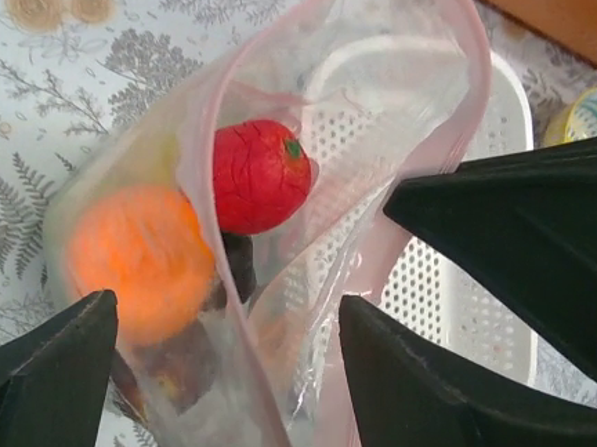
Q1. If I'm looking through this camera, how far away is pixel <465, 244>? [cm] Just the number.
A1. 16.8

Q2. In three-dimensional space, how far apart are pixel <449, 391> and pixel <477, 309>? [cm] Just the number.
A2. 51.0

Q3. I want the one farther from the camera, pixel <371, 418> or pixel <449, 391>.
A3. pixel <371, 418>

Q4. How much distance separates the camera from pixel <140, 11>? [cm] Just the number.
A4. 41.9

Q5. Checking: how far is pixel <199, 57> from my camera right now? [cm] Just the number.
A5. 44.4

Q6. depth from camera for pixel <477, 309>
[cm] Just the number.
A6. 56.7

